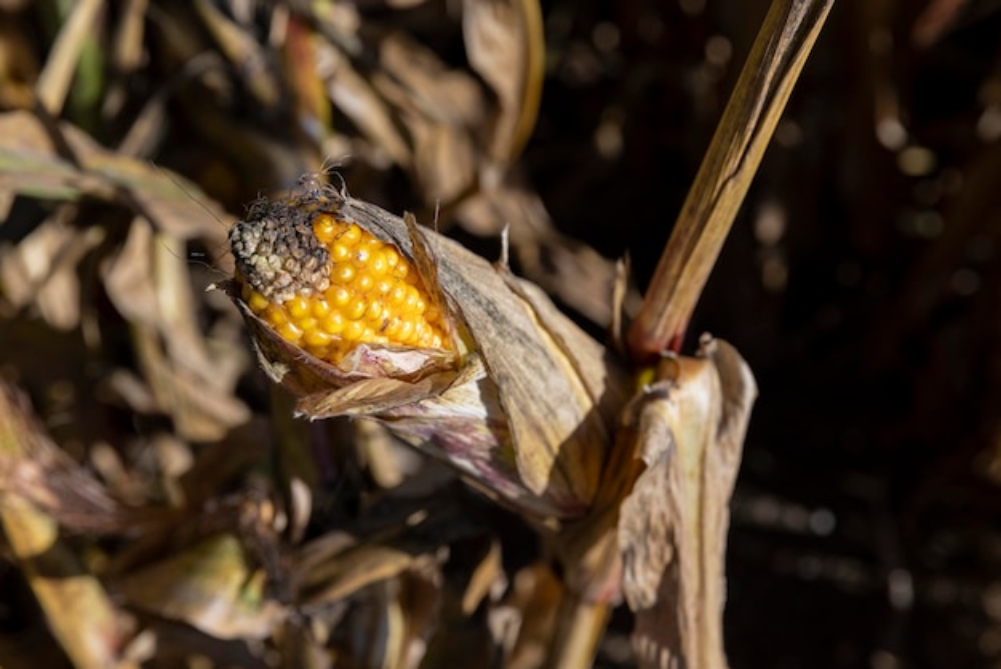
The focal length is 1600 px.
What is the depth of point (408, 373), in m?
0.547
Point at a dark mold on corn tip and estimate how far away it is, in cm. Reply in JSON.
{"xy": [279, 252], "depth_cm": 49.4}
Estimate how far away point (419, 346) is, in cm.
54.6
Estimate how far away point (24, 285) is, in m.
0.866
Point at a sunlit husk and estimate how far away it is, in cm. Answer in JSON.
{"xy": [474, 389], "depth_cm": 58.3}
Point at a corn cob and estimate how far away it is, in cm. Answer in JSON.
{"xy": [331, 284], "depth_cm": 50.4}
